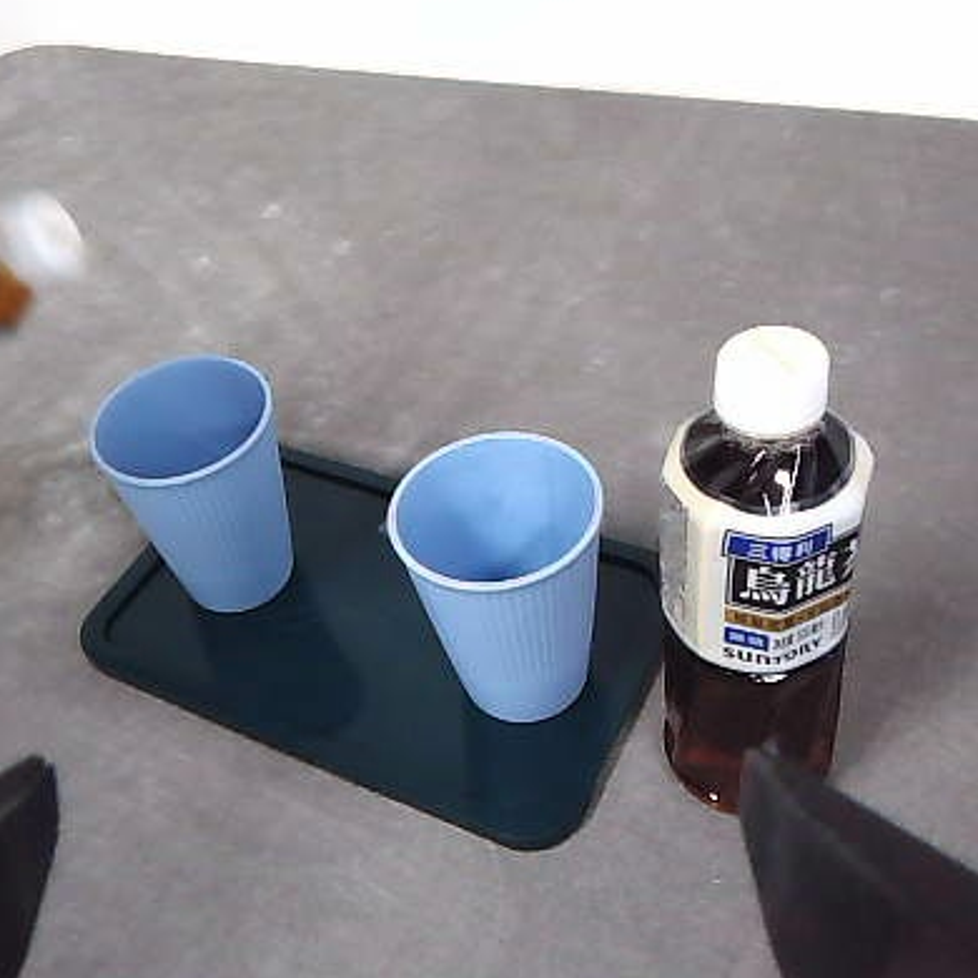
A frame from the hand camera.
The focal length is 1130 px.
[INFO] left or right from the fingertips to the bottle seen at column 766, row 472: right
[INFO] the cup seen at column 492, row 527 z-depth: 485 mm
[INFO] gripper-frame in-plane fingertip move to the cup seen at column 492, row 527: 40 mm right, 107 mm down
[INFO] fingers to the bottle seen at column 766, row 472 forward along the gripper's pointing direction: 209 mm
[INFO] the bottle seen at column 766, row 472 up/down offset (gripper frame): 35 mm down
